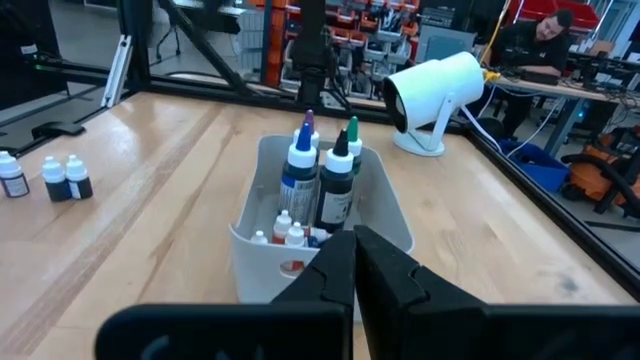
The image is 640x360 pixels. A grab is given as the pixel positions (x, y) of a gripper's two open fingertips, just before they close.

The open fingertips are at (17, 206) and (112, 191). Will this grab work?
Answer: No

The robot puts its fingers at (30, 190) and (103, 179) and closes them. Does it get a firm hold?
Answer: Yes

